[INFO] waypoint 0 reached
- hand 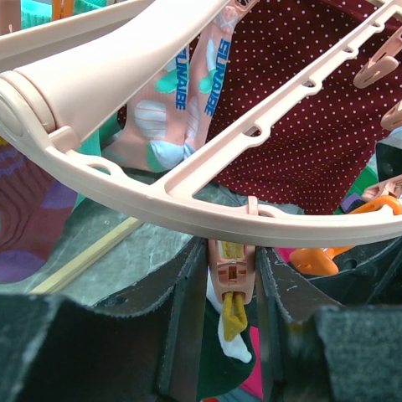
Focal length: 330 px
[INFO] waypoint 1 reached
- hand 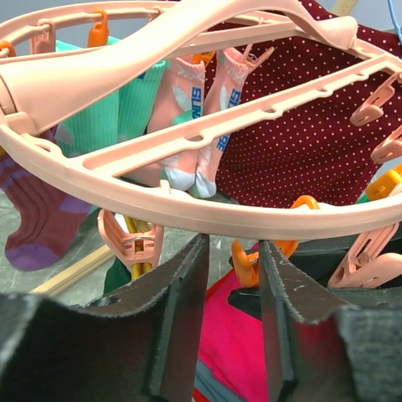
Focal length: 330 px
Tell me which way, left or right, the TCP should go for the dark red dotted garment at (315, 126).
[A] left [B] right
[B]
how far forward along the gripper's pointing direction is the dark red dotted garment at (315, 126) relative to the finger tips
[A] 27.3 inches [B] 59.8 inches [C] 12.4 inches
[C]
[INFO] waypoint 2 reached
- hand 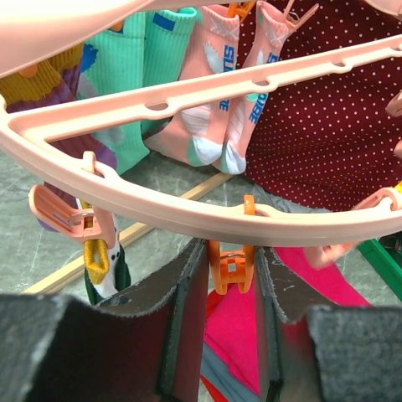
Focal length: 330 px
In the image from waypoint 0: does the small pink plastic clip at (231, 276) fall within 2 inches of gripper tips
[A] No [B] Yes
[B]
